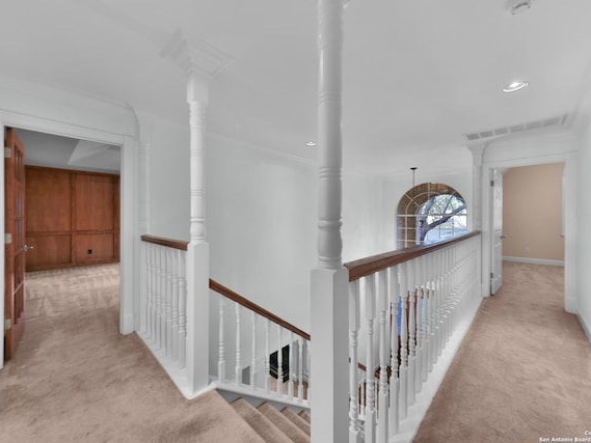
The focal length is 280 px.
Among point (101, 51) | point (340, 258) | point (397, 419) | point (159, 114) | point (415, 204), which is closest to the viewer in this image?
point (340, 258)

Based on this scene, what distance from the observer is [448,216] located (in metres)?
6.64

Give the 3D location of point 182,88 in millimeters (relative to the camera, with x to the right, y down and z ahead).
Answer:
(-956, -1125, 2349)

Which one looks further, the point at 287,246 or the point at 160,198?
the point at 287,246

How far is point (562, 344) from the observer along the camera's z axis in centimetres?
245

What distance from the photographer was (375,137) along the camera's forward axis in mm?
3786

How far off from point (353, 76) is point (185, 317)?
229cm

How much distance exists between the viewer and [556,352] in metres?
2.33

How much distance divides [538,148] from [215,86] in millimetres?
3931

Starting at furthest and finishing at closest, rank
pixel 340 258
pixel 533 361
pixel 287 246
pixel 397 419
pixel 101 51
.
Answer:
pixel 287 246
pixel 533 361
pixel 101 51
pixel 397 419
pixel 340 258

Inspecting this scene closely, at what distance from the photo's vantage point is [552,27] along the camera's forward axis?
158cm

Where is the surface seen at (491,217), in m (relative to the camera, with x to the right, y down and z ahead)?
(2.72, -0.06, 3.84)

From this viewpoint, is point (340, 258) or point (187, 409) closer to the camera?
point (340, 258)

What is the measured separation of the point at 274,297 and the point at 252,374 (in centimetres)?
227

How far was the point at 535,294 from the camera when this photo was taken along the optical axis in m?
3.99

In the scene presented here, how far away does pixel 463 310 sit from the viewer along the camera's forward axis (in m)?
2.95

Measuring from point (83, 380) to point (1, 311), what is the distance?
2.96ft

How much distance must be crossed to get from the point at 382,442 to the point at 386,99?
254cm

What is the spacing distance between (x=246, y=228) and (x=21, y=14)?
2.95 meters

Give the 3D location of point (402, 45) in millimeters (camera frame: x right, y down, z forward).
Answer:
(674, -1112, 1746)

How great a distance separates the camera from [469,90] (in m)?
2.37

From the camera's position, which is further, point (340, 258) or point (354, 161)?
point (354, 161)

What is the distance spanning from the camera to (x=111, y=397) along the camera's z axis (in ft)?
5.98
